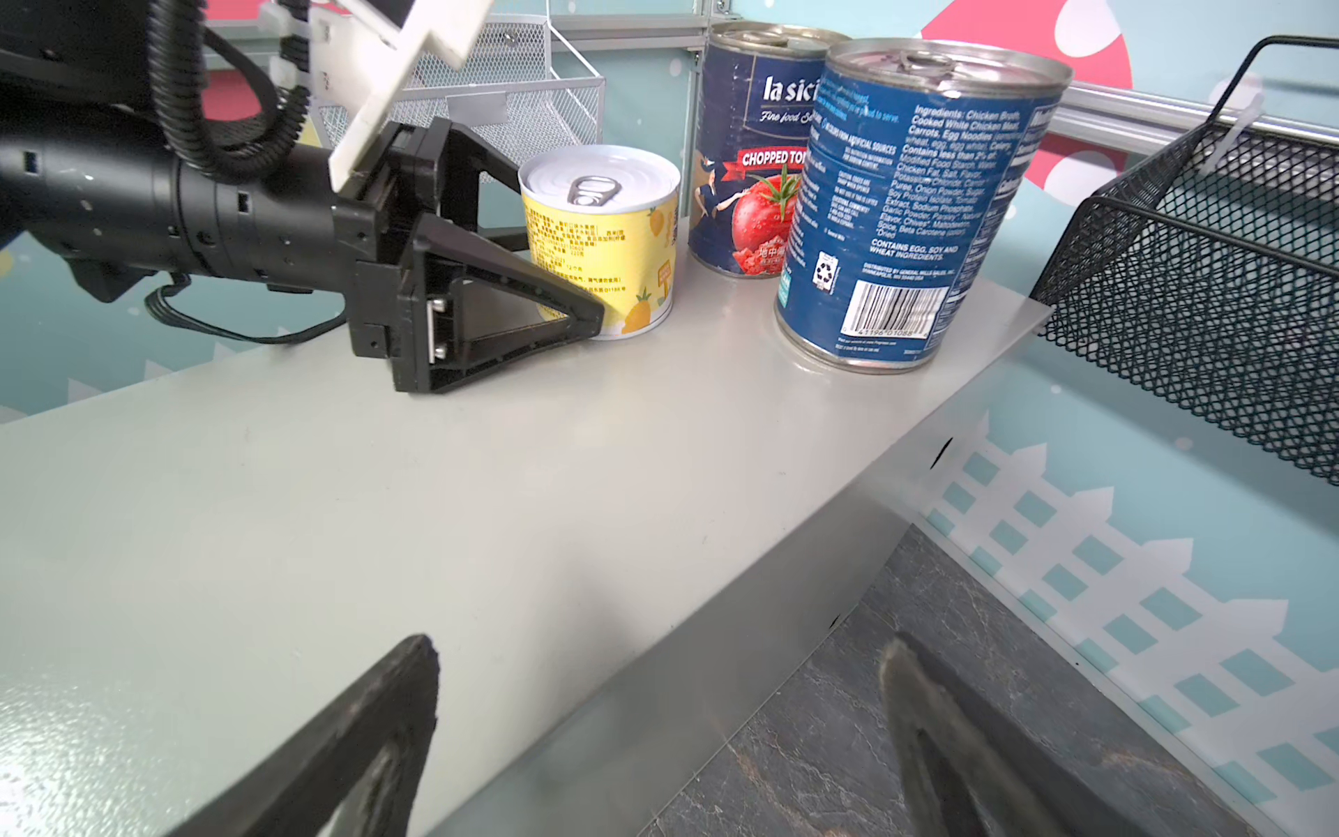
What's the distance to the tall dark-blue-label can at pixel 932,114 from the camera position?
15.4 cm

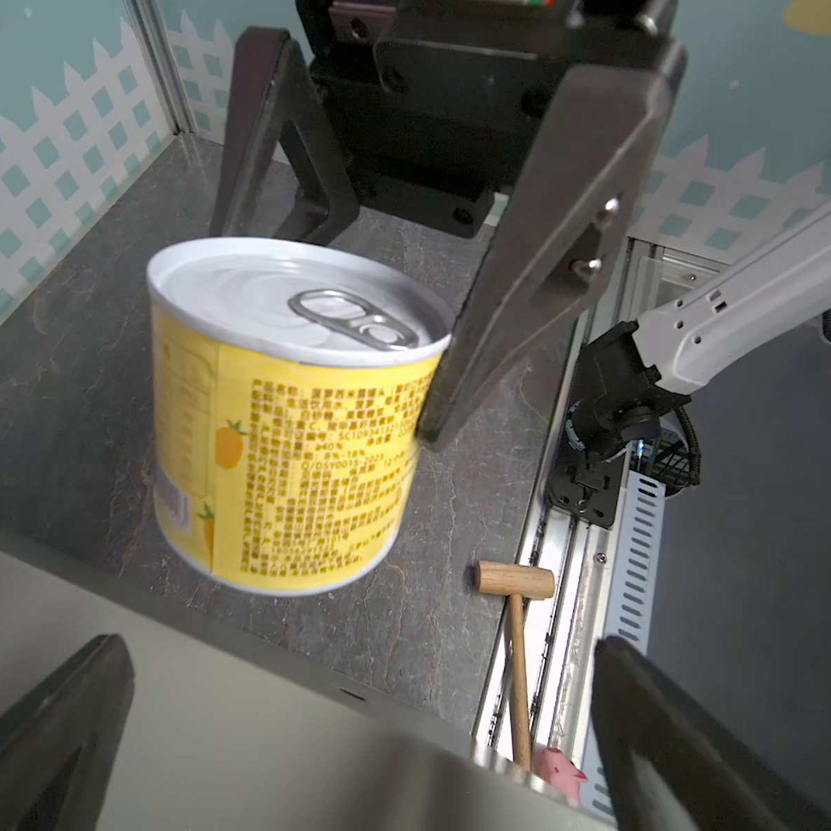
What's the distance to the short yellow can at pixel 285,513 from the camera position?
10.0 cm

